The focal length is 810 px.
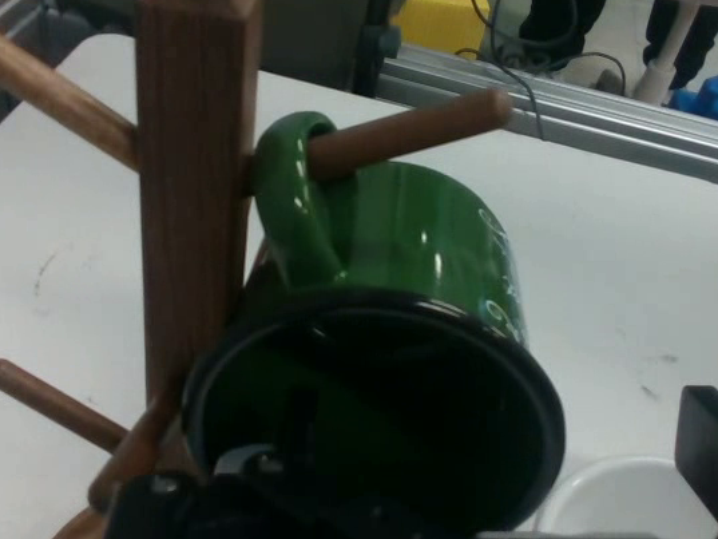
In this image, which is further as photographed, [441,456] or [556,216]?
[556,216]

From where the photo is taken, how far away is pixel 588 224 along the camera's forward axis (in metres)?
0.664

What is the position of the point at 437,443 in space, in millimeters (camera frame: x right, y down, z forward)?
(21, 46, 213)

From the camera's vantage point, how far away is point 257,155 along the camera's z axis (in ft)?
0.552

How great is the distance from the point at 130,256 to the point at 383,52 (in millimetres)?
361

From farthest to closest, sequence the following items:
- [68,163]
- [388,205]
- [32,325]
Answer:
[68,163]
[32,325]
[388,205]

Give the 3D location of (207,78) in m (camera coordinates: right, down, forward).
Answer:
(-0.028, -0.035, 0.148)

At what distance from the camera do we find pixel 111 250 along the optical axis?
55.2cm

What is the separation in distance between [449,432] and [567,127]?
0.744 meters

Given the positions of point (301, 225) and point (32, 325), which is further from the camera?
point (32, 325)

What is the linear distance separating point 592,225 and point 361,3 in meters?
0.382

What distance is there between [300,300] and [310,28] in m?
0.742

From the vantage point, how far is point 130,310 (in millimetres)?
517

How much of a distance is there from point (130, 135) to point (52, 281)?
1.281 ft

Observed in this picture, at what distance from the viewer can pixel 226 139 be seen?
0.156m

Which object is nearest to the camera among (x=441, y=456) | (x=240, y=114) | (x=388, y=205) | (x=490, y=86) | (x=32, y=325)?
(x=240, y=114)

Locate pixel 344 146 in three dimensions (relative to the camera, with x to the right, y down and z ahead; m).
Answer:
(-0.003, -0.026, 0.169)

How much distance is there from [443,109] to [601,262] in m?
0.494

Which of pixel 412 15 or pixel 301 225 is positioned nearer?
pixel 301 225

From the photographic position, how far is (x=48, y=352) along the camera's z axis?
0.483m

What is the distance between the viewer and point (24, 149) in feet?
2.010

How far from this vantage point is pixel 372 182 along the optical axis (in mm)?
188

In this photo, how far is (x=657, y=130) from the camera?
0.892 metres
